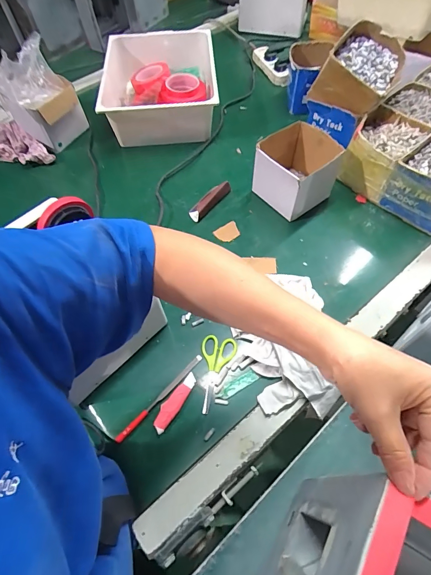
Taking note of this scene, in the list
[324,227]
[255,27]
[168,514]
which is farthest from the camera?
[255,27]

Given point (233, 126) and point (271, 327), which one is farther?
point (233, 126)

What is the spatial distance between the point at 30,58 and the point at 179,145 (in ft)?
1.212

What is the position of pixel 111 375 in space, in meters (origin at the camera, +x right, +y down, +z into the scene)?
(-0.174, 0.146, 0.575)

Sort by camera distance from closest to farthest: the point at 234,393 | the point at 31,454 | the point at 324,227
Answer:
the point at 31,454 < the point at 234,393 < the point at 324,227

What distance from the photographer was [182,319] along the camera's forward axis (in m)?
0.634

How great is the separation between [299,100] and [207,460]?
879mm

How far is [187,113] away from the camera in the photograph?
2.593 ft

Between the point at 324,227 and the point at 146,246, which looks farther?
the point at 324,227

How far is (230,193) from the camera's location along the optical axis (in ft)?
2.602

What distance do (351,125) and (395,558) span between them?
2.607 ft

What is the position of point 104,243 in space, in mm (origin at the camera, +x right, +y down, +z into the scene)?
(-91, -36, 283)

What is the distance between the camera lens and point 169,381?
0.580 metres

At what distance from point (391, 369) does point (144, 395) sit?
1.430ft

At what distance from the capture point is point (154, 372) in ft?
1.931

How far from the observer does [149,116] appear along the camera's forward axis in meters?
0.817

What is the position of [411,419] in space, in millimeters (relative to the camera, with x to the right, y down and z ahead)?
(144, 97, 254)

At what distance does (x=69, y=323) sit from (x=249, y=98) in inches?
37.97

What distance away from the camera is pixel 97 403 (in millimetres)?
558

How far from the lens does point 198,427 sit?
536mm

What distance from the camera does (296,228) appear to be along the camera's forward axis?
73.5cm

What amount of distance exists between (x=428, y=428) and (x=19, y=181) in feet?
3.355

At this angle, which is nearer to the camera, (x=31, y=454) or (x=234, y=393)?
(x=31, y=454)
